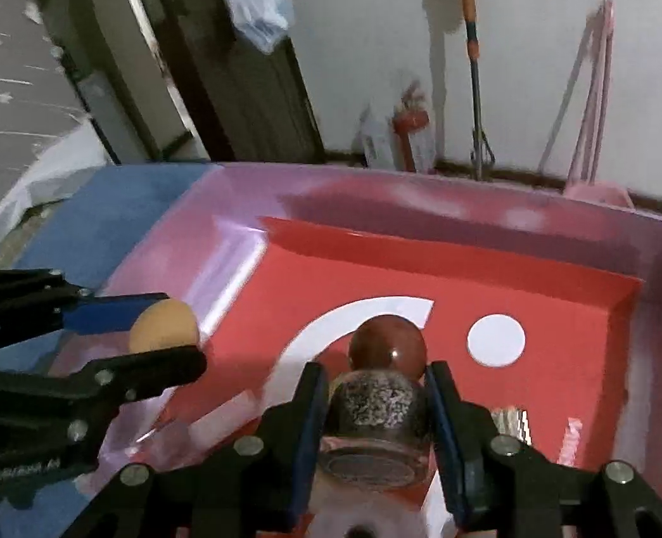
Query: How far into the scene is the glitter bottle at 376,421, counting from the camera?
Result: Maybe 3.7 in.
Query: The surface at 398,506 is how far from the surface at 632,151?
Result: Around 51.9 in, point to point.
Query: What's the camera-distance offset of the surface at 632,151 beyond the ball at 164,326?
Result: Roughly 29.9 in farther from the camera.
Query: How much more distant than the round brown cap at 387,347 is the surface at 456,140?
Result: 46.5 in behind.
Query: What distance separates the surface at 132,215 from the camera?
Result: Depth: 16.4 in.
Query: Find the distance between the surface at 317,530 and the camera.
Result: Close to 5.6 in.
